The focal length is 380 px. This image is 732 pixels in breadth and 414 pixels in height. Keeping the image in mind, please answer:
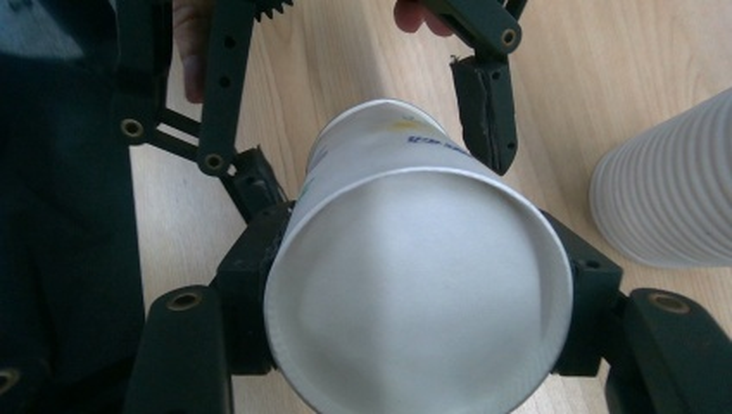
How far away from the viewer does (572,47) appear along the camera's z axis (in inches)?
8.82

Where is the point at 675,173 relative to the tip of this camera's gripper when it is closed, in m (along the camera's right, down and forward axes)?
(0.116, -0.020, 0.037)

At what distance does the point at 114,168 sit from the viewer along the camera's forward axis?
259mm

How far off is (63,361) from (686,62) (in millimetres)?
418

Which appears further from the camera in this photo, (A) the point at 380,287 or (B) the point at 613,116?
(B) the point at 613,116

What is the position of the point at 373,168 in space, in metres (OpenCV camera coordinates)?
(0.001, -0.007, 0.065)

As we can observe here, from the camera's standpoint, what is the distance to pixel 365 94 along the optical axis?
217mm

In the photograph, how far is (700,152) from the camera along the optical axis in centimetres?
13.9

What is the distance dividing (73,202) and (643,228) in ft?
1.08

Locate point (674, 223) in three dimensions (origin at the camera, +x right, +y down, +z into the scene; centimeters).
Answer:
(12.8, 0.7, 15.5)

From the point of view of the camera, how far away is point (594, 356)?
0.08m

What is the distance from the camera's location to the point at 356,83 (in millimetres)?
218

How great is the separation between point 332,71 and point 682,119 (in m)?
0.17

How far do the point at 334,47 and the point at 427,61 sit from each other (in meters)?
0.06

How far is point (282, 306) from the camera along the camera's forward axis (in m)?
0.07

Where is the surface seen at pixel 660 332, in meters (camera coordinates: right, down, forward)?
(0.048, 0.021, 0.061)

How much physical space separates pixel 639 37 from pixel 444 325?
9.82 inches

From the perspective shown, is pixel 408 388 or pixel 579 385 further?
pixel 579 385

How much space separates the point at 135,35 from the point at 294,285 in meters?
0.08

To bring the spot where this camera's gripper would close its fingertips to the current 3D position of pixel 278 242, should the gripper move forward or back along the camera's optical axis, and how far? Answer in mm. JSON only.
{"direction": "back", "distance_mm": 31}

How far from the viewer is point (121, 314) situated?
0.24 meters

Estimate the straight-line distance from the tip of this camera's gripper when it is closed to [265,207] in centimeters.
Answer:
4.4

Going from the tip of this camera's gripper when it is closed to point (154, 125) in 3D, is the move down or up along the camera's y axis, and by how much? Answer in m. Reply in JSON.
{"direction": "up", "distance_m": 0.030}

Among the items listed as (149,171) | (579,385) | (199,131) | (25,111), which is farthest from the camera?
(25,111)

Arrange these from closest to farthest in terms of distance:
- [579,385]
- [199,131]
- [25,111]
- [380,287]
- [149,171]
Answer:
[380,287]
[199,131]
[579,385]
[149,171]
[25,111]

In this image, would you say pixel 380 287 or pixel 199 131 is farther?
pixel 199 131

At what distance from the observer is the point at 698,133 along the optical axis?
0.14 meters
